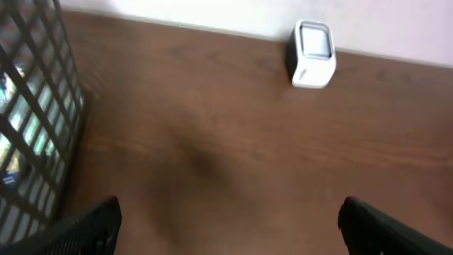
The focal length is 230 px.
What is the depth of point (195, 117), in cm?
40.6
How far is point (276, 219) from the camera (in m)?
0.335
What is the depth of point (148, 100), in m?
0.405
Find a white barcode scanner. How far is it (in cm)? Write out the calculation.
Location: (310, 49)
Opposite edges: (311, 21), (311, 87)
Span in the image = 87 − 21 = 66 px
Physical span ≈ 13.7 cm
Distance = focal length × physical span ÷ span in the image = 230 × 13.7 ÷ 66 = 47.7 cm
